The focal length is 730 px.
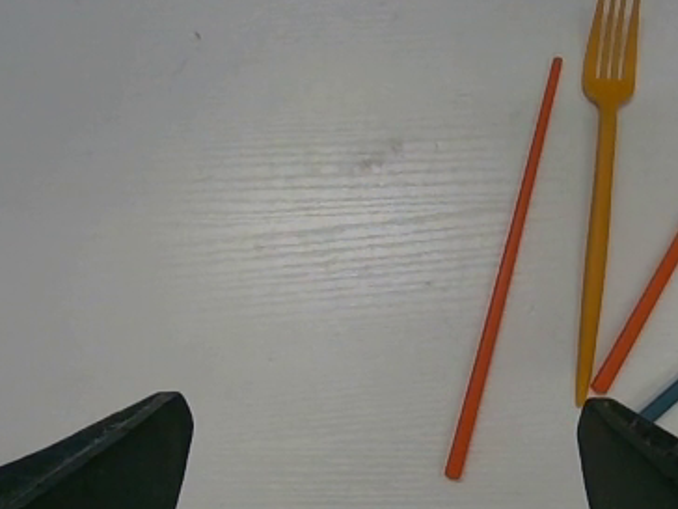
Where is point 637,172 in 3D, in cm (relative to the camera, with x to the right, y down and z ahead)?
(12.9, -3.5, 30.7)

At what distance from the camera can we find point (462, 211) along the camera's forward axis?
316 mm

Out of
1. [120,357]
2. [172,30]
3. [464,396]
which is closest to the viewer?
[464,396]

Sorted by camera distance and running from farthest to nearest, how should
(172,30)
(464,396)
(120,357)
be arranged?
(172,30) > (120,357) > (464,396)

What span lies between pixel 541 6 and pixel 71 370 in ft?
0.865

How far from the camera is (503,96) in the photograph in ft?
1.062

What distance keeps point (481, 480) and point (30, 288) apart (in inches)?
8.54

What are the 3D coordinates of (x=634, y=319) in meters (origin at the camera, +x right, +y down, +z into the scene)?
(0.123, 0.027, 0.291)

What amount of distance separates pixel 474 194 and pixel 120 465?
22.8 centimetres

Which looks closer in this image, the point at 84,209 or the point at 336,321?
the point at 336,321

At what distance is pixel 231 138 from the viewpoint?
13.38 inches

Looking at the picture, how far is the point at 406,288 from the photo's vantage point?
1.025ft

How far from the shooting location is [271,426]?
30.9cm

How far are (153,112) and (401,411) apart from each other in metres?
0.176

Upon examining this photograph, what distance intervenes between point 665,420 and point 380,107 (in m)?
0.182

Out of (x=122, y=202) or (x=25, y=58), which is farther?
(x=25, y=58)

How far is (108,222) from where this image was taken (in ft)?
1.118

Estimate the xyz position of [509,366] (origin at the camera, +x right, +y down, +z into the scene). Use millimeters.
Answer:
(71, 47, 298)

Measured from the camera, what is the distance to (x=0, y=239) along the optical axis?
13.69 inches

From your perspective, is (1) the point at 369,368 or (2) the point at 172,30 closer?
(1) the point at 369,368

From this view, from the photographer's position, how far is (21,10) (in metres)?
0.371

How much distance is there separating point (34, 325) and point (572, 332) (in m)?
0.237

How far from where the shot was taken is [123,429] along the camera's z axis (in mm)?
122
